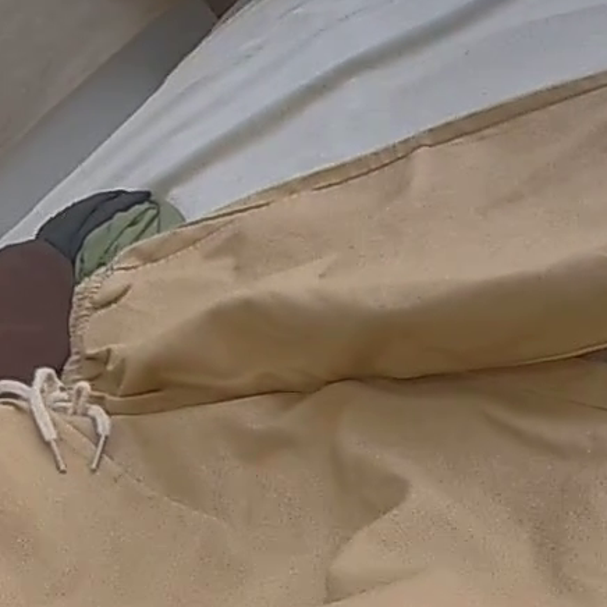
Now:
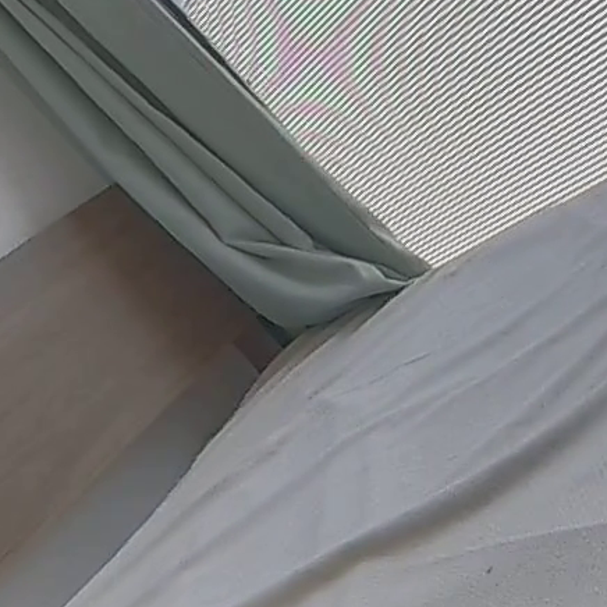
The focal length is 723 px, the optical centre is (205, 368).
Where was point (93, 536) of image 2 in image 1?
[71, 142]
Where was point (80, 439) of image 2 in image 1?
[59, 54]
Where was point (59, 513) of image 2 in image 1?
[40, 118]
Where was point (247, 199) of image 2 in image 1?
out of view
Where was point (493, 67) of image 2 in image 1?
out of view
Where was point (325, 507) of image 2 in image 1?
[312, 63]
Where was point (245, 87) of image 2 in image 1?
out of view
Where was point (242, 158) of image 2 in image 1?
out of view
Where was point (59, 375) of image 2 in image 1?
out of view
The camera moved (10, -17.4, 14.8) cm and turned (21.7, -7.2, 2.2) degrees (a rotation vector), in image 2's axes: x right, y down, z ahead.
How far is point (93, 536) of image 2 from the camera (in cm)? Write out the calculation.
In image 1: (71, 142)
Lens distortion: too large to triangulate
Depth ≈ 114.3 cm
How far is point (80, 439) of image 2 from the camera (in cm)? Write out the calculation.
In image 1: (59, 54)
Lens distortion: too large to triangulate
Depth ≈ 119.1 cm
